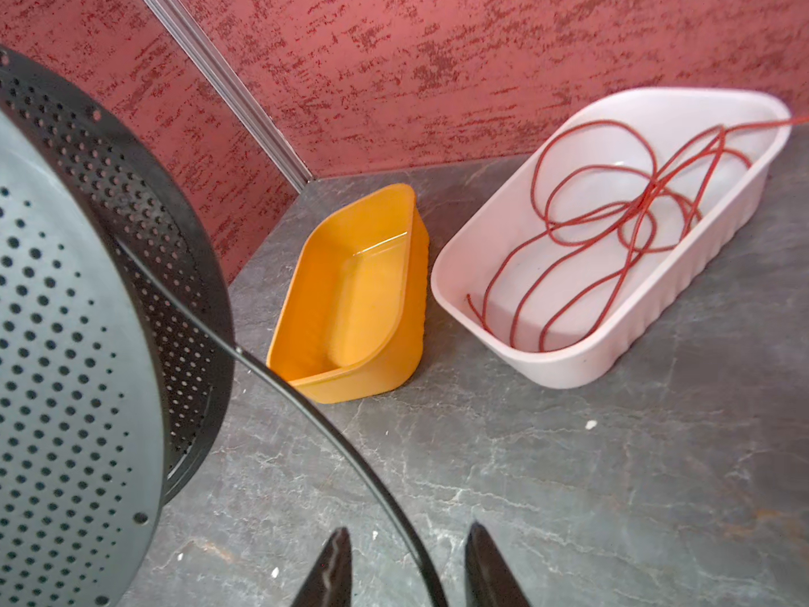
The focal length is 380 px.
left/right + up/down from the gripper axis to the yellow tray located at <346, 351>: left 6.0 cm / down 13.2 cm
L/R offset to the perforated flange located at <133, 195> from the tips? left 9.7 cm
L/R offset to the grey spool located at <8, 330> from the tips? left 9.2 cm
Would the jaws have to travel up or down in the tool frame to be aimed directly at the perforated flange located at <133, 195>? up
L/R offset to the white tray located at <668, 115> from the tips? right 22.1 cm
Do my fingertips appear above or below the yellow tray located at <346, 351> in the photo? below
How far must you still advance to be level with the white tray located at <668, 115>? 29.0 cm
